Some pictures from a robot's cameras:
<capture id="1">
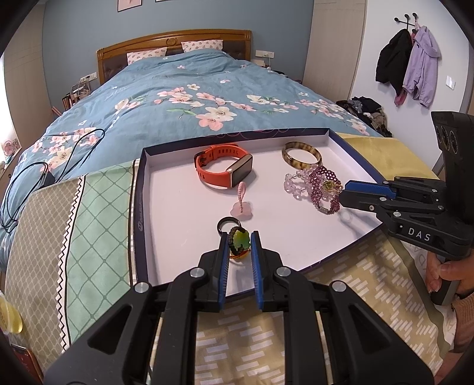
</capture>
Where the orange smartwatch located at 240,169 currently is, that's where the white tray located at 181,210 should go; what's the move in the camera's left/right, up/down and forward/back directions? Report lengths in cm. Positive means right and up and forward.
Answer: [6, 4, 2]
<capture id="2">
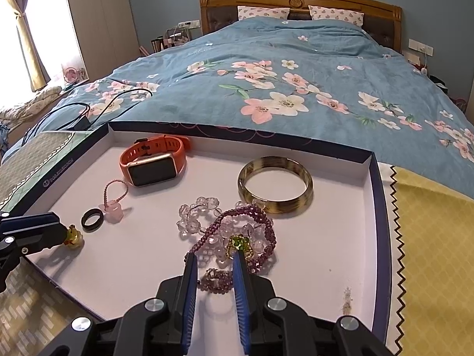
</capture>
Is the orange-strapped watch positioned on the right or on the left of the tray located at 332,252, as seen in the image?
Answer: left
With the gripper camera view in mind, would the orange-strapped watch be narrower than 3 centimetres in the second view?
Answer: no
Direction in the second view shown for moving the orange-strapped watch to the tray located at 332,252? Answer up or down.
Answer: down
